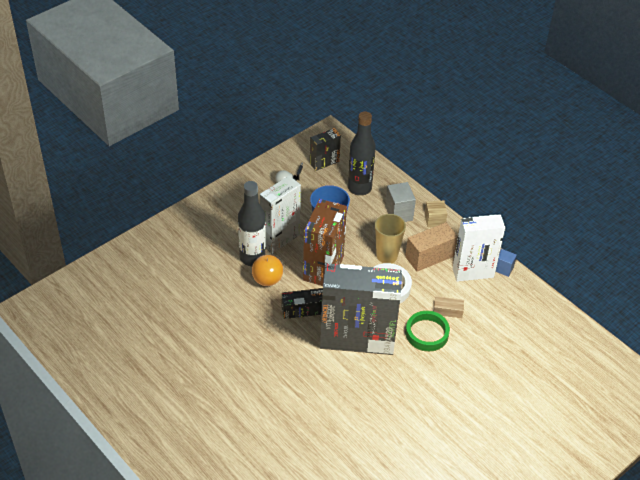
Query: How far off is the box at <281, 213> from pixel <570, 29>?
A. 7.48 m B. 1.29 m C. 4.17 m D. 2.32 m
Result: D.
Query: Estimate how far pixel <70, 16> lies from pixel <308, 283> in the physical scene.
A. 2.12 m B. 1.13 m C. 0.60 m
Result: A.
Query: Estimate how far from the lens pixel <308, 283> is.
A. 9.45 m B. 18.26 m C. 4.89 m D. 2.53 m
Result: D.
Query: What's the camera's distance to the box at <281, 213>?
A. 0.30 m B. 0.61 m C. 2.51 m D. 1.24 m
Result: C.
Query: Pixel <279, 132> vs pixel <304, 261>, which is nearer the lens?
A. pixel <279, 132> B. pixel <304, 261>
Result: B.
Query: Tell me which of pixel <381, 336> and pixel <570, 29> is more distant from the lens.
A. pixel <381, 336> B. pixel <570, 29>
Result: B.
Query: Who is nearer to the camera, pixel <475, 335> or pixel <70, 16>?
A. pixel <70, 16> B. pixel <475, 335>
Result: B.
